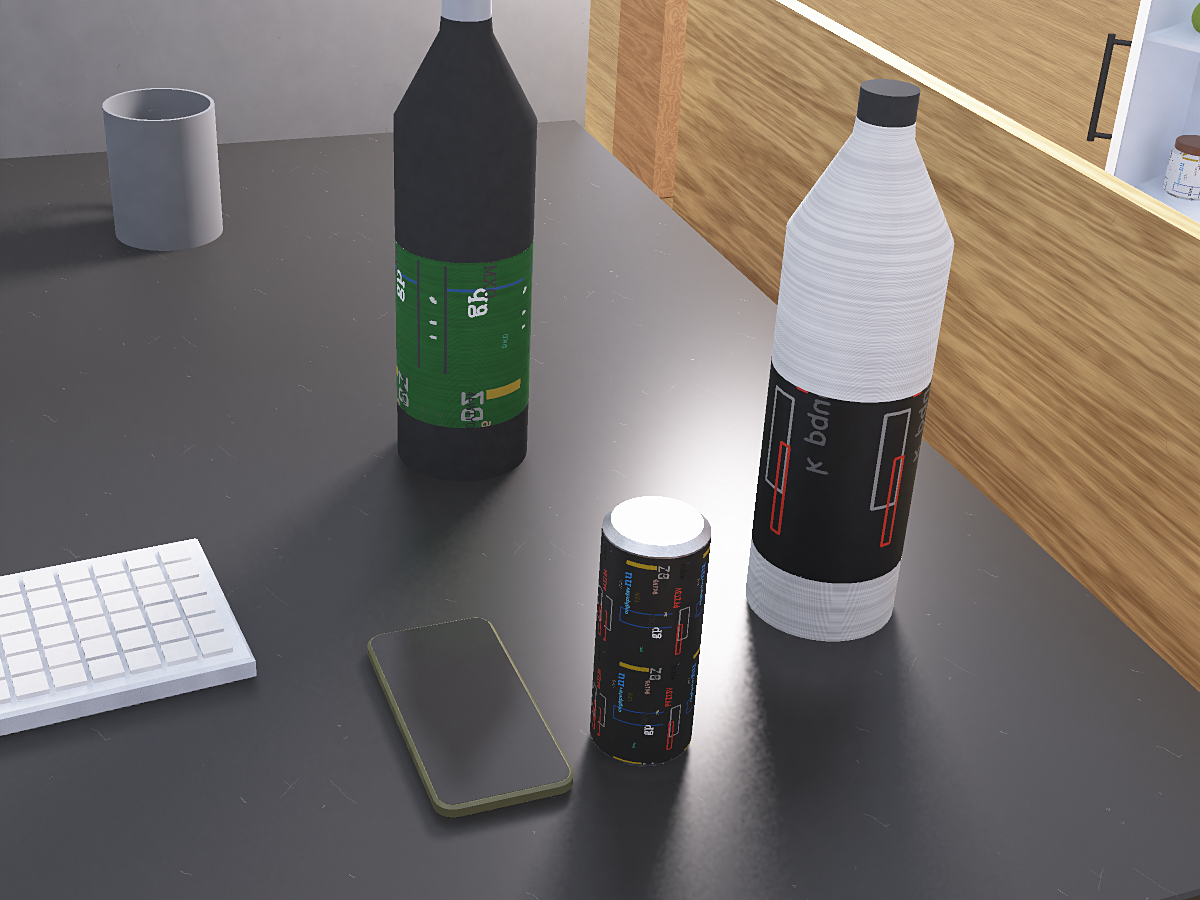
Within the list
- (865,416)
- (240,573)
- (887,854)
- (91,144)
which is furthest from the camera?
(91,144)

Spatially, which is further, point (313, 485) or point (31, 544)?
point (313, 485)

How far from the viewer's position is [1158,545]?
112.3 centimetres

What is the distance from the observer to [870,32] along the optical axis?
15.979 feet

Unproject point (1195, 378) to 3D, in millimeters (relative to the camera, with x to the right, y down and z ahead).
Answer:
(394, -47, 1065)

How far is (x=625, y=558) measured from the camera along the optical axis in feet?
2.496

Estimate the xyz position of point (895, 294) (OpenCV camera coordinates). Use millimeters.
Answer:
(150, -79, 820)

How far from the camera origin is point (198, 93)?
1386mm

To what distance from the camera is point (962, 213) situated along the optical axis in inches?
51.10

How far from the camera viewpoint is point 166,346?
3.981ft

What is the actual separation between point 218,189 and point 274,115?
256 mm

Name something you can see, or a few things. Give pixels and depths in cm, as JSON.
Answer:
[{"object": "bottle", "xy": [850, 379], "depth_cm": 84.3}]

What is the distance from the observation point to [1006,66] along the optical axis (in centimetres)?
461.3

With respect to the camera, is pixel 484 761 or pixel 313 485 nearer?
pixel 484 761

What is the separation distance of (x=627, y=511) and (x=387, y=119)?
98.7 centimetres

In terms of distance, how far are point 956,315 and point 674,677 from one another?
0.632 meters

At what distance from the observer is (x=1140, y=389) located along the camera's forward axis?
111.9cm

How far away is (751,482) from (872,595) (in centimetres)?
18.1
